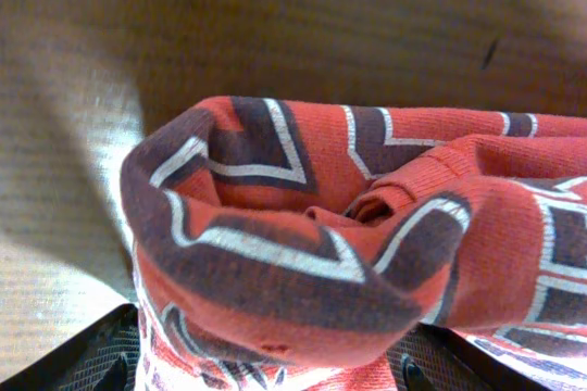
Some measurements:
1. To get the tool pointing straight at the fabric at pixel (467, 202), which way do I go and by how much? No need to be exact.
38 millimetres right and 43 millimetres up to line up with the fabric.
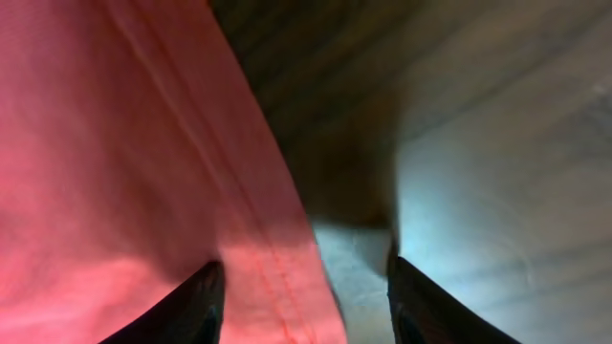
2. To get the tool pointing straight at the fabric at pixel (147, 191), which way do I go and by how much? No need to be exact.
40 millimetres left and 33 millimetres up to line up with the fabric at pixel (147, 191).
